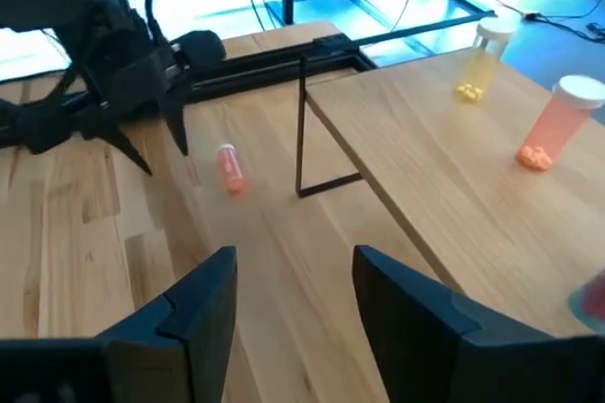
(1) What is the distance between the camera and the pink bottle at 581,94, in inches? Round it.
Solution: 9 inches
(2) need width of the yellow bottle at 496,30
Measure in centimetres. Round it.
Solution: 2 centimetres
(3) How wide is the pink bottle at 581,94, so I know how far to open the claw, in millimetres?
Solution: 26 millimetres
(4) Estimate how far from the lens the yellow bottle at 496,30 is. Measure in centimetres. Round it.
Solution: 27 centimetres
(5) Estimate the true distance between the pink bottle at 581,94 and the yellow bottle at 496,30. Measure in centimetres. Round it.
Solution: 9 centimetres
